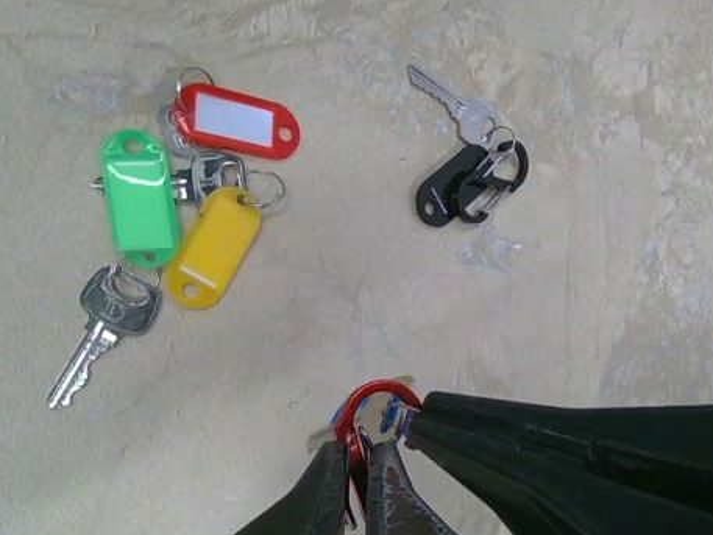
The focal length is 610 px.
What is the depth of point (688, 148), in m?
0.359
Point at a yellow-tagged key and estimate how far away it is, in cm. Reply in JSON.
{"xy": [202, 270], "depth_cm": 22.3}
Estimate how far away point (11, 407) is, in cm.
19.8
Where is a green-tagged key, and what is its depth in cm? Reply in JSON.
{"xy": [134, 159], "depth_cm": 21.2}
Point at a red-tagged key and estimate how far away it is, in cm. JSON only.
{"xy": [219, 117], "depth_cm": 22.6}
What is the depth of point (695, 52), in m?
0.363
